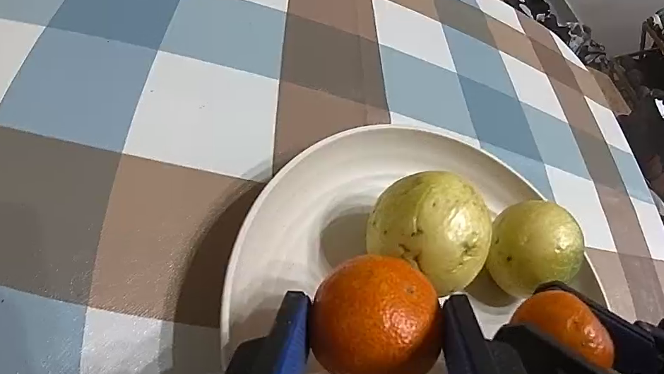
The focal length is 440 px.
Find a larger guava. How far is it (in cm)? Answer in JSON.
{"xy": [429, 230], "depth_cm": 14.8}
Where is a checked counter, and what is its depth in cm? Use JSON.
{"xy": [36, 89], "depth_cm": 14.4}
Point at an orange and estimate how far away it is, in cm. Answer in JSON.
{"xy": [376, 320], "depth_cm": 10.8}
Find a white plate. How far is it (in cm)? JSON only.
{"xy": [276, 237], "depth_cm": 15.4}
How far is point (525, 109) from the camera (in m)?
0.34
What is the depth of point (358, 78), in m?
0.25
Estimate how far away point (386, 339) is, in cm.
10.7
